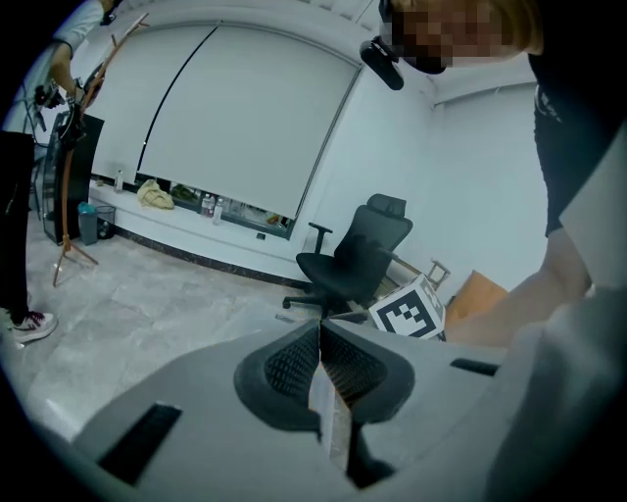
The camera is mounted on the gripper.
Prompt: From the camera, how far is the surface at (x=224, y=232)? Give it in centimetres.
Response: 107.8cm

Prompt: Can you tell if the surface at (x=439, y=153) is more than 50cm away from the camera?
Response: yep

Prompt: What is the distance between the surface at (x=178, y=274) and the surface at (x=203, y=153), measured point to point? Give it in centimetres.
Response: 101.5cm

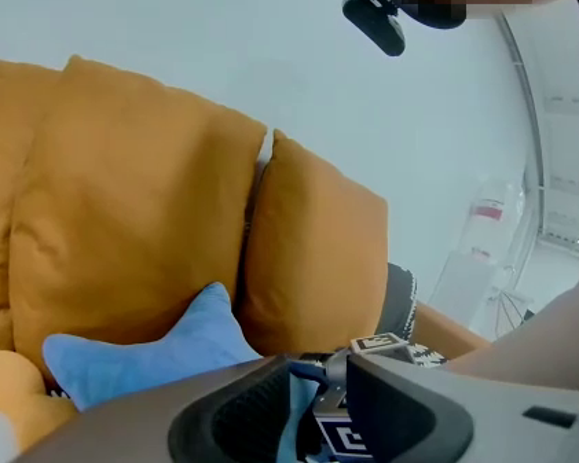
Prompt: From the camera, how far is the surface at (x=190, y=160)? Give it in centimetres.
Response: 30.0cm

Prompt: Can you tell if the surface at (x=201, y=346) is more than 10cm away from the camera?
Response: yep

Prompt: What is the distance between the surface at (x=504, y=280) and the surface at (x=469, y=216), measured point to point? Give it in centimetres.
Response: 41.7cm

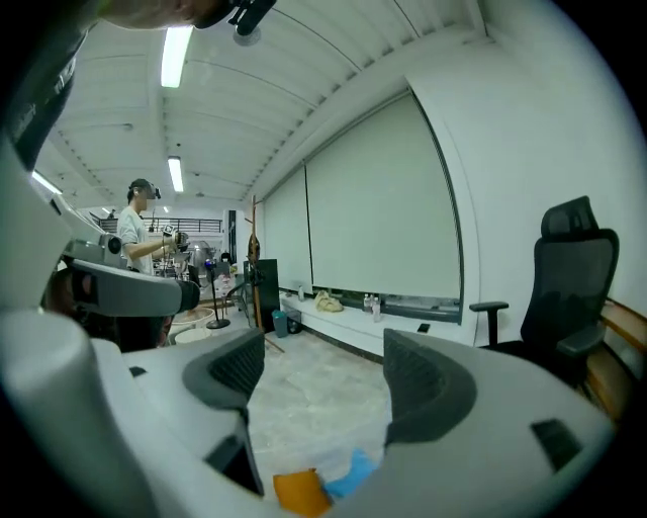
Prompt: From the camera, how far is the surface at (x=248, y=191)? Give it in centimetres.
Response: 354.1cm

Prompt: Can you tell if the surface at (x=393, y=146) is more than 60cm away from the camera?
Response: yep

Prompt: What is the distance between the surface at (x=429, y=250) and the surface at (x=393, y=146), measured point to point? Give it in centimetres.
Response: 98.8cm

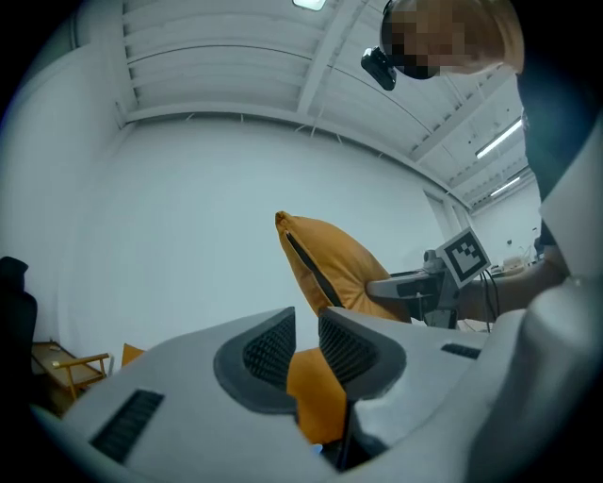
Prompt: From the camera, how far is the surface at (x=382, y=161)? Give it in centimetres.
Response: 167.6cm

Prompt: Can you tell if the surface at (x=358, y=132) is more than 90cm away from the camera?
Response: yep

Prompt: What is the distance between the surface at (x=393, y=191) and the surface at (x=305, y=113), measured point to point? Give it in centimetres.
Response: 125.4cm

